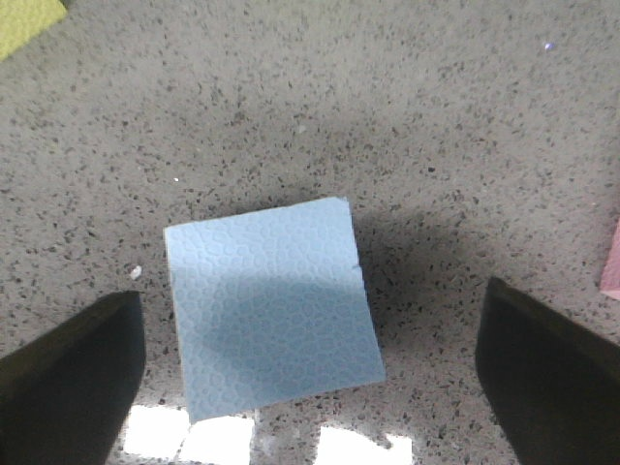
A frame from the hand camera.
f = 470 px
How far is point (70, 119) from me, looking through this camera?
21.7 centimeters

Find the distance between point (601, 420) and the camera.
6.7 centimeters

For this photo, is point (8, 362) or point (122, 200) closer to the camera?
point (8, 362)

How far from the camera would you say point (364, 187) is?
21.7 centimeters

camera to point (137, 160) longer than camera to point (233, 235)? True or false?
true

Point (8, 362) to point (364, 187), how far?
16.7 centimeters

